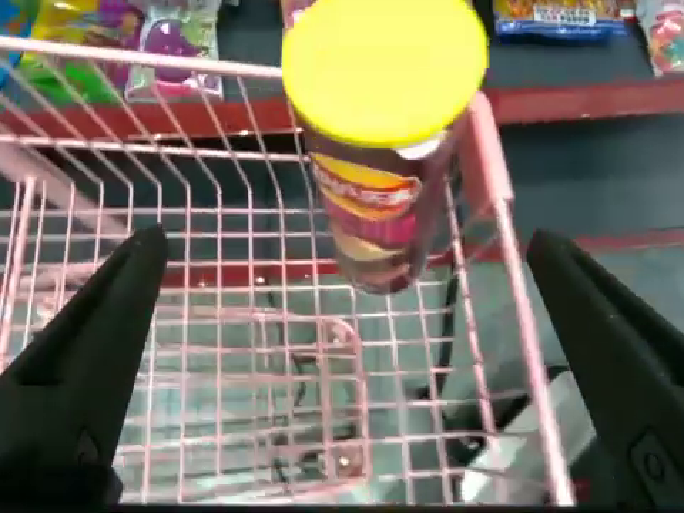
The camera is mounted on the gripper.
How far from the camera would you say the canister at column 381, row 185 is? The camera is 19.3 centimeters from the canister at column 381, row 185.
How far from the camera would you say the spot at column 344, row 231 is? The camera is 24.7 centimeters from the spot at column 344, row 231.
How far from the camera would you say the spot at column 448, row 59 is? The camera is 17.0 centimeters from the spot at column 448, row 59.
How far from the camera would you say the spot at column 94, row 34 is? The camera is 52.2 centimeters from the spot at column 94, row 34.
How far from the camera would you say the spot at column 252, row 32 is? The camera is 56.7 centimeters from the spot at column 252, row 32.
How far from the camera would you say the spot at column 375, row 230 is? The camera is 23.3 centimeters from the spot at column 375, row 230.
